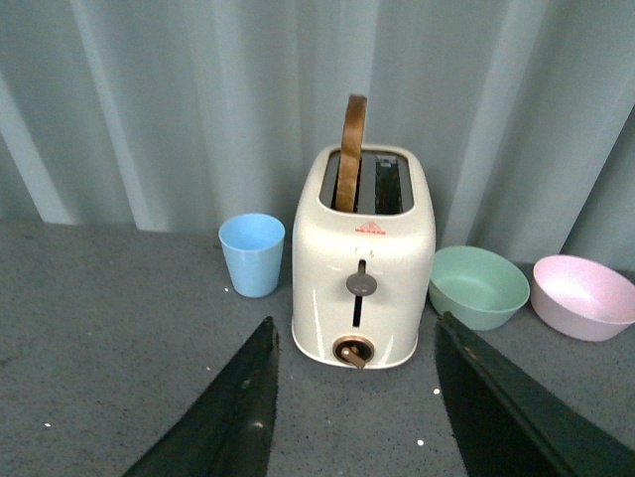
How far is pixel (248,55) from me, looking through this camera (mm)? Looks like 445 mm.
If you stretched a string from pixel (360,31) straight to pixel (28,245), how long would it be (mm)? ~548 mm
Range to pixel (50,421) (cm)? 35.4 cm from the camera.
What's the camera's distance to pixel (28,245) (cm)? Close to 57.6 cm.
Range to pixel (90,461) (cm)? Roughly 32.7 cm.
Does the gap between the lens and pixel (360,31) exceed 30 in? no
